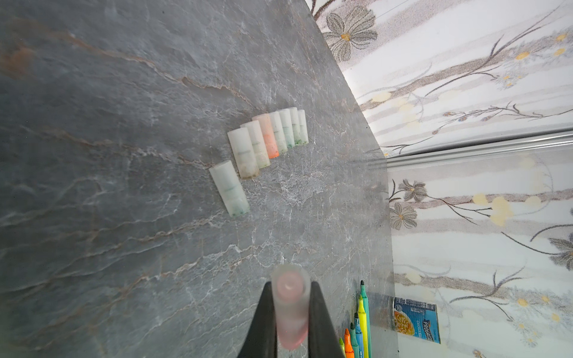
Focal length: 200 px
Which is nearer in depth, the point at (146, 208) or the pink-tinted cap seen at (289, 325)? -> The pink-tinted cap seen at (289, 325) is the nearer one.
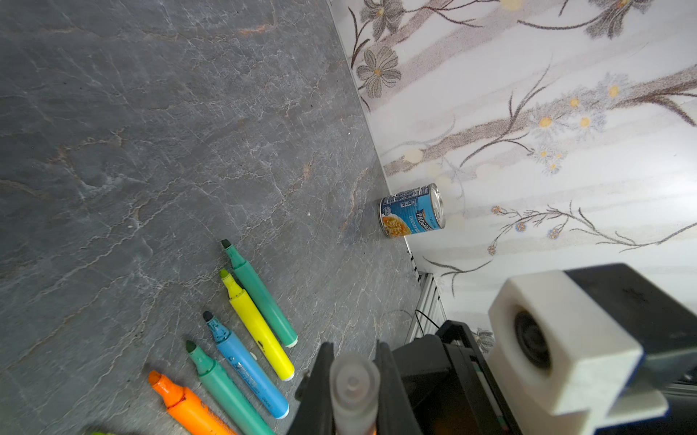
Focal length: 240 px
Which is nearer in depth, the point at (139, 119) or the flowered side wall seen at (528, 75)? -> The point at (139, 119) is the nearer one.
